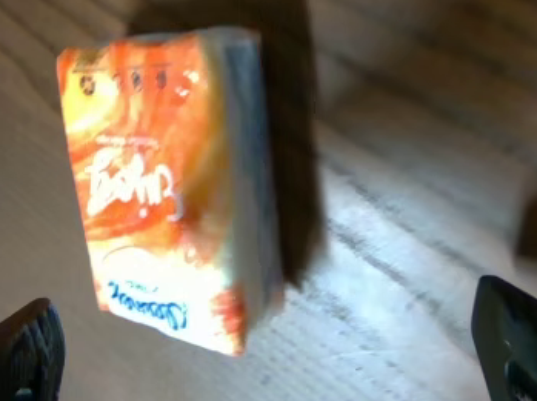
[request] Which side of the fingers is the orange box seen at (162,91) on, and how far over?
[reply] left: 18 mm
[request] the depth at the orange box?
[reply] 99 mm
[request] Does the hand have to go higher or lower in its camera image to point at the orange box?
[reply] up
